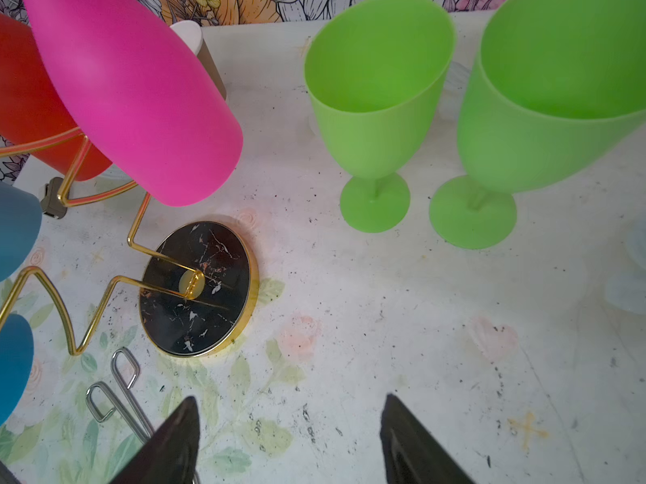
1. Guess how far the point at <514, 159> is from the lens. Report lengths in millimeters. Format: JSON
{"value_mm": 161}
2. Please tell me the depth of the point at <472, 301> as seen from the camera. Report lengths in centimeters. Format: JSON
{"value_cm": 26.7}
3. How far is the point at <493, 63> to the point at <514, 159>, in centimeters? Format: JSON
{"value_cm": 5.7}
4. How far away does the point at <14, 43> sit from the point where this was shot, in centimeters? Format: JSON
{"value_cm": 15.8}
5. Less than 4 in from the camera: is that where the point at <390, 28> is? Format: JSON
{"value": false}
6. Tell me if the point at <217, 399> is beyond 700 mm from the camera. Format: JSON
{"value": false}
